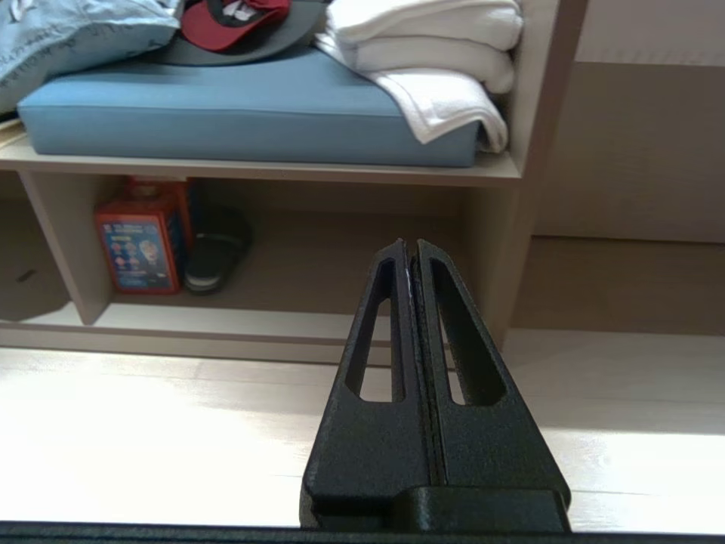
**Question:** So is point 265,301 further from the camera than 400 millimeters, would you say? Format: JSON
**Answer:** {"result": true}

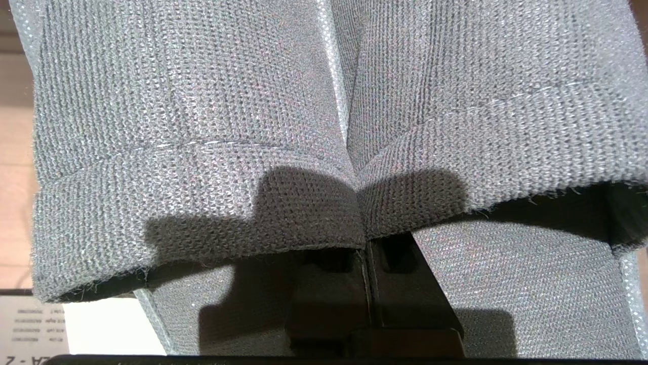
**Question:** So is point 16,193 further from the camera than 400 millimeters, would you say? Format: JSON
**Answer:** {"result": true}

